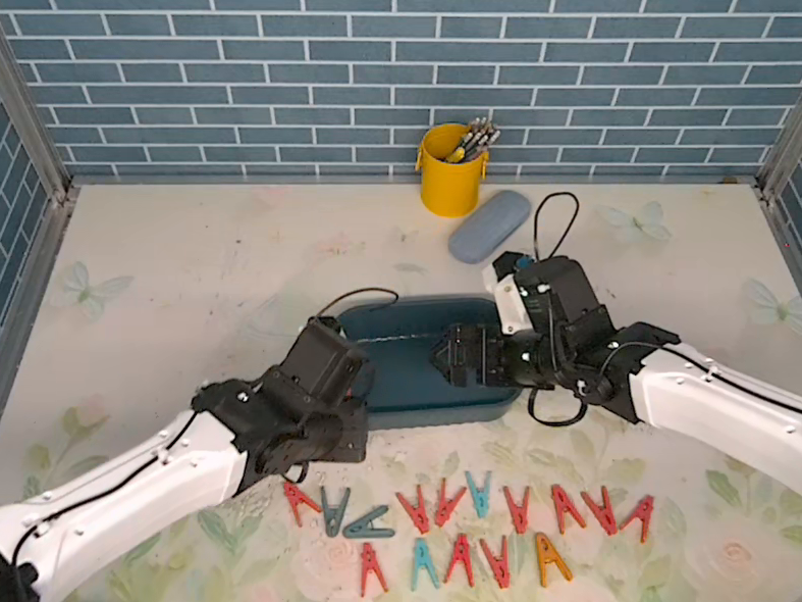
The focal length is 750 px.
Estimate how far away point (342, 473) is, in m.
0.92
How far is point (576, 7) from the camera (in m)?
1.02
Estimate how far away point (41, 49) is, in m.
1.07
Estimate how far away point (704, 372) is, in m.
0.59
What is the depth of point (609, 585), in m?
0.84
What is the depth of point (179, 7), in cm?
102.7
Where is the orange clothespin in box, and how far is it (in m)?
(544, 548), 0.851 m
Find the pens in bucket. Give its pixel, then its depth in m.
(481, 134), 1.059 m
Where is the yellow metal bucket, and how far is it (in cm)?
(449, 189), 116.0 cm
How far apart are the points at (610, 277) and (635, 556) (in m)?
0.41
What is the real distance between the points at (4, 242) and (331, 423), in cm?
66.7
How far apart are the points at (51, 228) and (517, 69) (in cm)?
78.1
